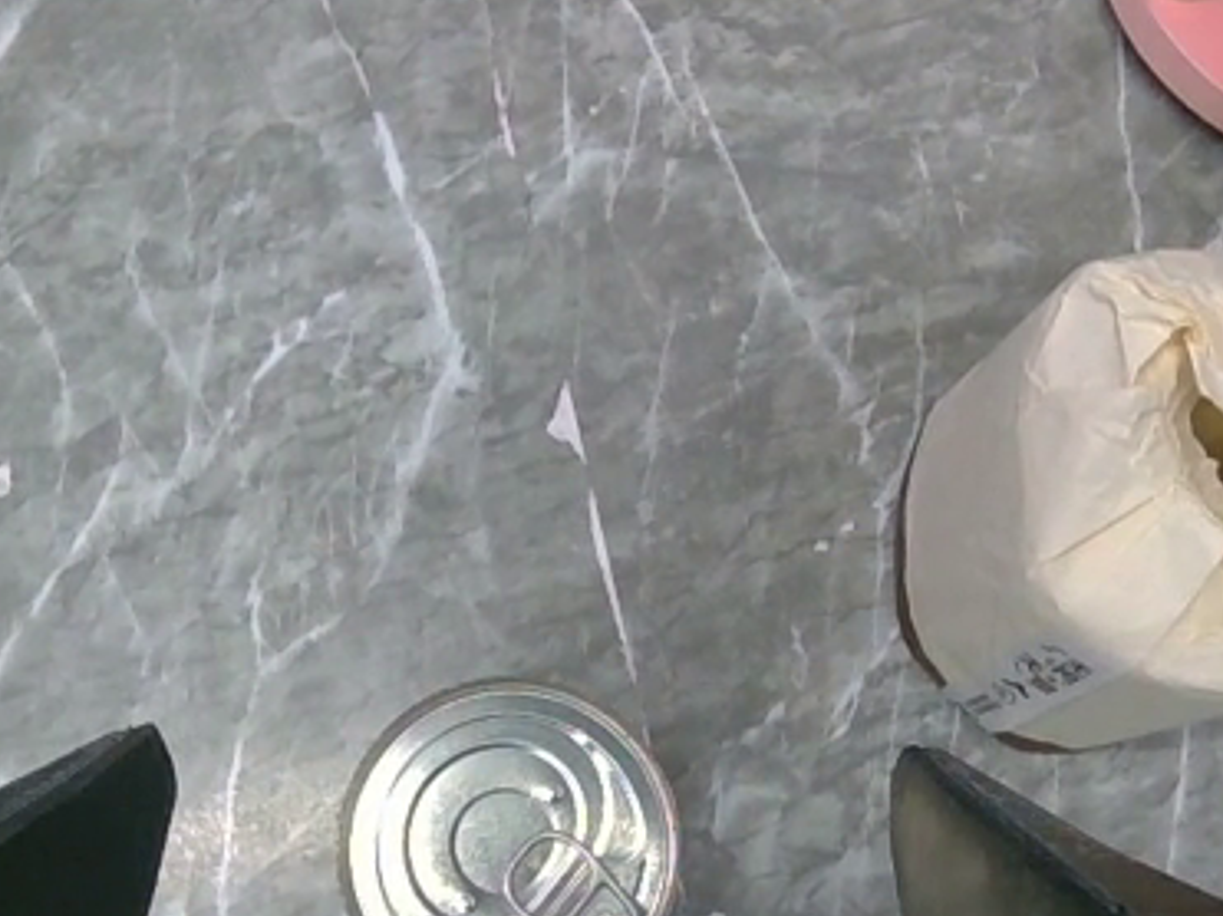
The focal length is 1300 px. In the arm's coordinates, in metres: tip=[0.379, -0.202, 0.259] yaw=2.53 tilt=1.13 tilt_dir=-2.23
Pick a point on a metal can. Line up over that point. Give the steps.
Metal can: pixel (509, 822)
Spot straight below the gripper: (490, 851)
Error right in the picture ≈ 0.004 m
Error up in the picture ≈ 0.006 m
Picture right, in the arm's axes = (cos(yaw), sin(yaw)) = (cos(2.53), sin(2.53)) = (-0.819, 0.574)
Picture up, in the arm's axes = (-sin(yaw), cos(yaw)) = (-0.574, -0.819)
Move = error right · picture right + error up · picture up = 0.004 · (-0.819, 0.574) + 0.006 · (-0.574, -0.819) = (-0.007, -0.003) m
New position = tip + move = (0.379, -0.202) + (-0.007, -0.003) = (0.372, -0.205) m
Distance to move = √((-0.007)² + (-0.003)²) = 0.008 m
Lined up to begin with (within 0.02 m)? 0.008 < 0.02, so yes
